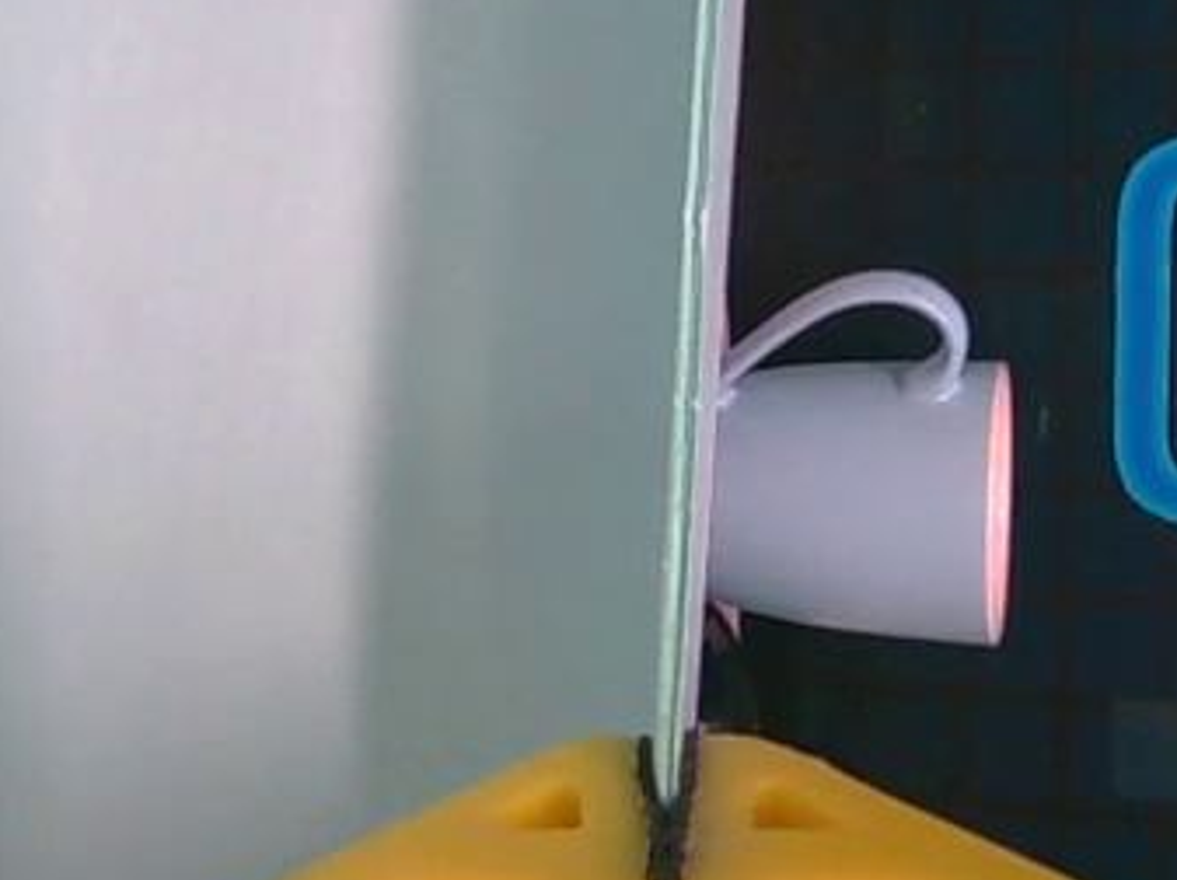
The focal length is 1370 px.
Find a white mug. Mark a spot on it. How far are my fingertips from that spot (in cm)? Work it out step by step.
Where the fingertips would meet: pixel (671, 815), depth ≈ 9.3 cm
White mug: pixel (860, 504), depth ≈ 37.8 cm
Ahead = object depth − fingertip depth = 37.8 − 9.3 = 28.5 cm
Right of the fingertips ≈ 5.6 cm
Down from the fingertips ≈ 2.0 cm
Straight-line distance = √(ahead² + right² + down²) = √(28.5² + 5.6² + 2.0²) = 29.1 cm
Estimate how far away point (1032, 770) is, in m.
0.478
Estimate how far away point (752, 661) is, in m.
0.504
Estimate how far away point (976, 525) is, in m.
0.365
